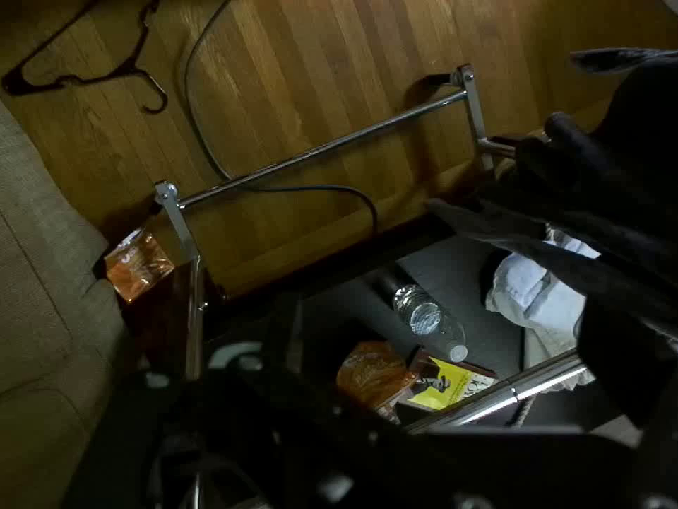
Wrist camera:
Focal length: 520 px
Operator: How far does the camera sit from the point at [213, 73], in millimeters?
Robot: Somewhere near 1127 millimeters.
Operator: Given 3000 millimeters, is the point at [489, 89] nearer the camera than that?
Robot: yes
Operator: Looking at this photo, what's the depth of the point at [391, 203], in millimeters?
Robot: Depth: 1322 millimeters.
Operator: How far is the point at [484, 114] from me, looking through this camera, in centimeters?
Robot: Its depth is about 132.0 centimeters.
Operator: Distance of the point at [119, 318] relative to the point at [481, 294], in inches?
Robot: The distance is about 28.9 inches.
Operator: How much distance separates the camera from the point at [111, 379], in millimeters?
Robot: I'd say 897 millimeters.
